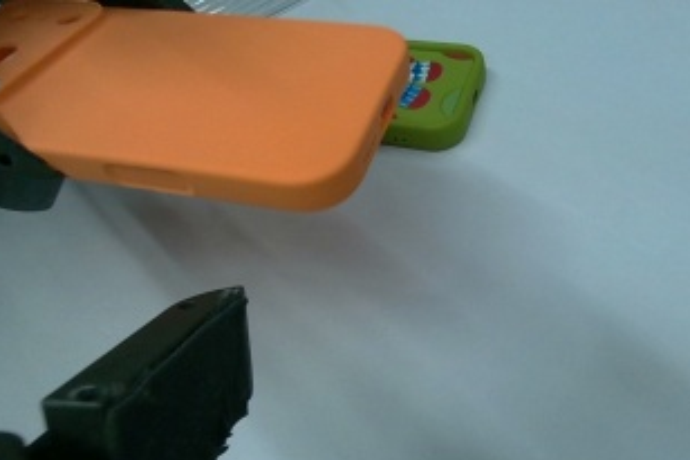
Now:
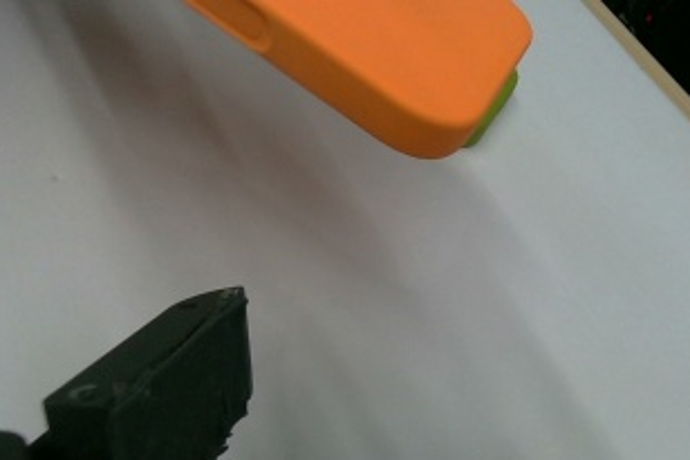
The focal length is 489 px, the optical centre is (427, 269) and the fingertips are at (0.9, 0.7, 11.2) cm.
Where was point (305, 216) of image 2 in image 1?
[331, 269]
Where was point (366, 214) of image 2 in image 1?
[379, 245]
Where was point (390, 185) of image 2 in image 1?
[394, 210]
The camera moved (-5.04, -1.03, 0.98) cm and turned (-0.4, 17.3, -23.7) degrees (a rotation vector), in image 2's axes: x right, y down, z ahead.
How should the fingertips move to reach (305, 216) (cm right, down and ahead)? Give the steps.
Match in image 1: (331, 269)
Lens distortion: small
Corrected for the turn = (331, 269) rotated by (0.4, -17.3, 23.7) degrees = (177, 190)
Parallax in x = 177 − 305 = -128 px
Pixels from centre = 177 − 427 = -250 px
Depth = (focal length × move right − pixels from centre × move ahead) / parallax = (489 × (-5.04) − (-250) × 0.98) / (-128) = (-2464.56 − (-245)) / (-128) = -2219.56 / (-128) = 17.3 cm
Right of the camera = (x − centre x) × depth / focal length = (305 − 427) × 17.3 / 489 = -4.3 cm
Down from the camera = (y − centre y) × depth / focal length = (216 − 269) × 17.3 / 489 = -1.9 cm
From the fingertips = (right, down, depth) − fingertips = (-4.3, -1.9, 17.3) − (0.9, 0.7, 11.2) = (-5.2, -2.6, 6.1) cm
Between the fingers? no
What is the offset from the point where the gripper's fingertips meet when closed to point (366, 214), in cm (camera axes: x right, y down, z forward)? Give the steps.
Match in image 1: (379, 245)
Lens distortion: small
Corrected for the turn = (379, 245) rotated by (0.4, -17.3, 23.7) degrees = (241, 189)
Parallax in x = 241 − 366 = -125 px
Pixels from centre = 241 − 427 = -186 px
Depth = (focal length × move right − pixels from centre × move ahead) / parallax = (489 × (-5.04) − (-186) × 0.98) / (-125) = (-2464.56 − (-182.28)) / (-125) = -2282.28 / (-125) = 18.3 cm
Right of the camera = (x − centre x) × depth / focal length = (366 − 427) × 18.3 / 489 = -2.3 cm
Down from the camera = (y − centre y) × depth / focal length = (214 − 269) × 18.3 / 489 = -2.1 cm
From the fingertips = (right, down, depth) − fingertips = (-2.3, -2.1, 18.3) − (0.9, 0.7, 11.2) = (-3.2, -2.8, 7.1) cm
Between the fingers? no
